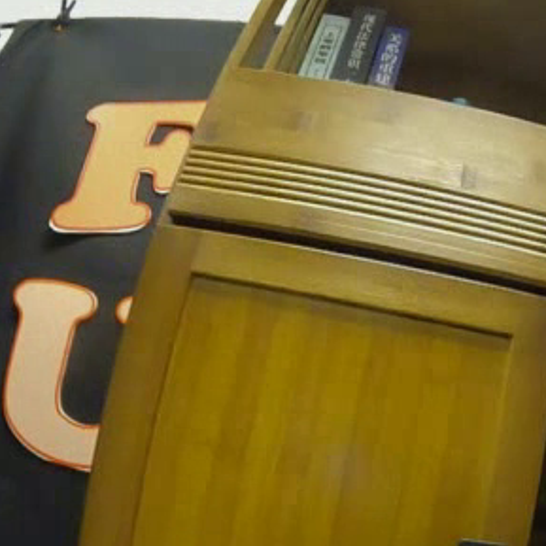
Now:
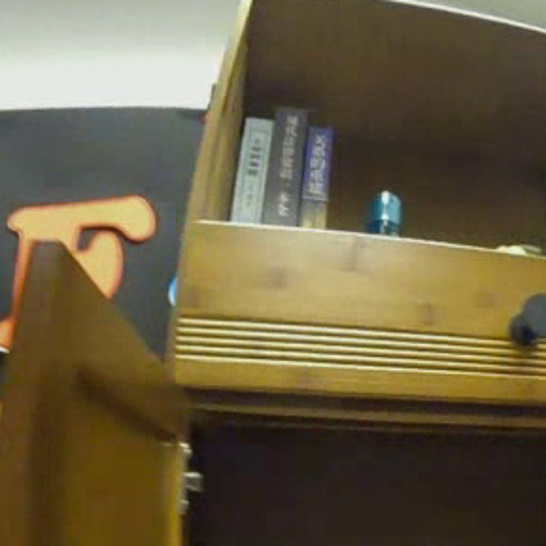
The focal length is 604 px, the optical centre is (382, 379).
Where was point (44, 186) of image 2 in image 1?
[129, 86]
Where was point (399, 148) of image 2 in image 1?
[483, 70]
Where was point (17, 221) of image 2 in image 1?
[97, 115]
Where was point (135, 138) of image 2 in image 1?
[226, 49]
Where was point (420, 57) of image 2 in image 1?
out of view
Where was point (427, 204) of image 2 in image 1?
hidden
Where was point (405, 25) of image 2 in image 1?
out of view
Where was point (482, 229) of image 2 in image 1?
out of view
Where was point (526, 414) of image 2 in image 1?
out of view
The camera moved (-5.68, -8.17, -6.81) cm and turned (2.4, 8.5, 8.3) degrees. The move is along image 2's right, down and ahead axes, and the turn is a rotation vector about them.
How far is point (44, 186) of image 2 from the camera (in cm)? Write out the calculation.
Match in image 1: (129, 86)
Lens distortion: too large to triangulate
Estimated depth ≈ 87.6 cm
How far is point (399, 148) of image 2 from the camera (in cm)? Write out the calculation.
Match in image 1: (483, 70)
Lens distortion: too large to triangulate
Estimated depth ≈ 88.2 cm
